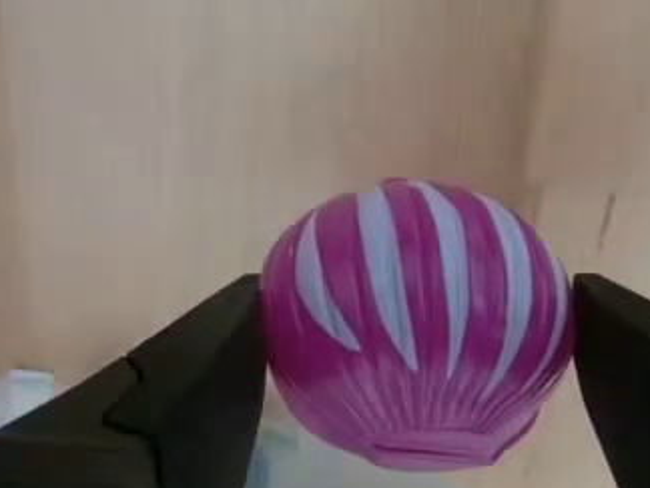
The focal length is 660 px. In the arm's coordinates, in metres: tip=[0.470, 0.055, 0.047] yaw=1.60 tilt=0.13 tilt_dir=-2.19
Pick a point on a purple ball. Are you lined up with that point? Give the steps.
Purple ball: at (418, 316)
Spot straight below the gripper: (432, 301)
Error right in the picture ≈ -0.002 m
Error up in the picture ≈ 0.007 m (measured parallel to the ground, though from here the point appears below the landing spot)
Picture right, in the arm's axes = (cos(yaw), sin(yaw)) = (cos(1.60), sin(1.60)) = (-0.029, 1.000)
Picture up, in the arm's axes = (-sin(yaw), cos(yaw)) = (-1.000, -0.029)
Move = error right · picture right + error up · picture up = -0.002 · (-0.029, 1.000) + 0.007 · (-1.000, -0.029) = (-0.007, -0.002) m
Goal = tip + move = (0.470, 0.055) + (-0.007, -0.002) = (0.463, 0.053) m
Length of the move = √((-0.007)² + (-0.002)²) = 0.007 m
Lined up (within 0.02 m)? 0.007 < 0.02, so yes
